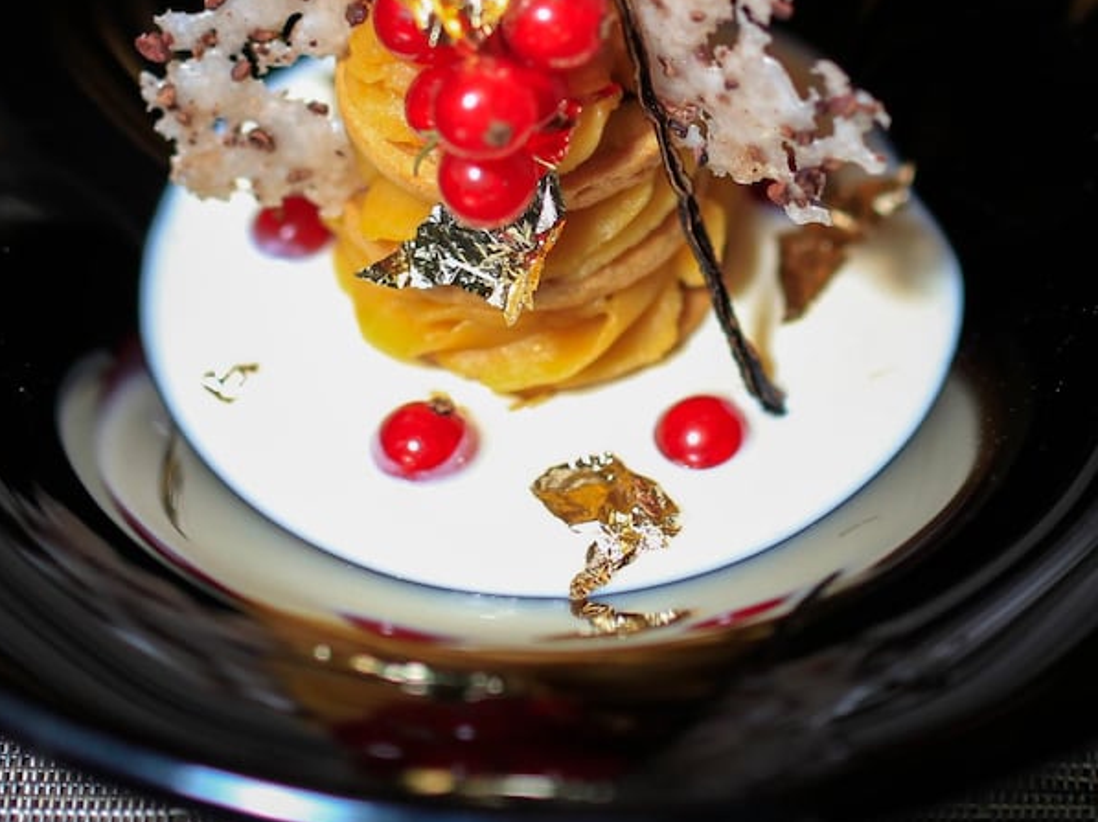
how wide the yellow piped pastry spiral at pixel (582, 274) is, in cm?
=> about 4.2 cm
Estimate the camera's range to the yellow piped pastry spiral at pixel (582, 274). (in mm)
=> about 405 mm
